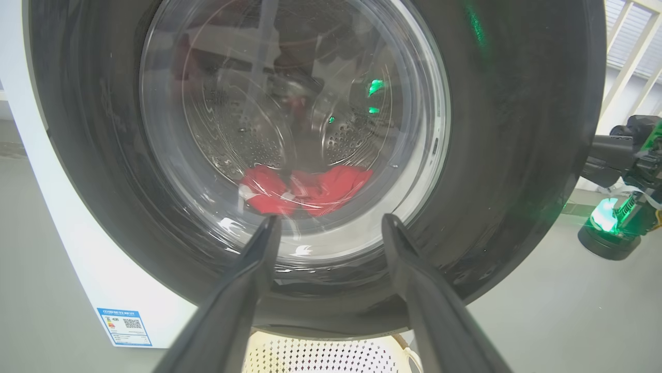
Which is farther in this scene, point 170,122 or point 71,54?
point 170,122

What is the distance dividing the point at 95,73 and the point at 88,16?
4.7 cm

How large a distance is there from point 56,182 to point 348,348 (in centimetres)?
52.4

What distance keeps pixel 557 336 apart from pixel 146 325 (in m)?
1.008

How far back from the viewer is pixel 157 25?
236mm

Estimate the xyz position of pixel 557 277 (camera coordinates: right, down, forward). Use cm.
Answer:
(84.2, 29.1, 90.7)

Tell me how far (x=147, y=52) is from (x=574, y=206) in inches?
71.65

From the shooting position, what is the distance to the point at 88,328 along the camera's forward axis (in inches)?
19.62

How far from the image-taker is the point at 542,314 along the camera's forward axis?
74.0 cm

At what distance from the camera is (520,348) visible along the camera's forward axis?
627 mm

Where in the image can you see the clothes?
(320, 189)

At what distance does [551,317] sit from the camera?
73.1 cm

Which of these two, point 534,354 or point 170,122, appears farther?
point 534,354

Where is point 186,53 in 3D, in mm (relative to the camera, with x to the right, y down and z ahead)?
(-156, -158, 262)

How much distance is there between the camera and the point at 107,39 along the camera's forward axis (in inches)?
8.32

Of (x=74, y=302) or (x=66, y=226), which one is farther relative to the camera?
(x=74, y=302)

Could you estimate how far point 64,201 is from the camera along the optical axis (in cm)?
30.0

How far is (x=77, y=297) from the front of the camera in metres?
0.552
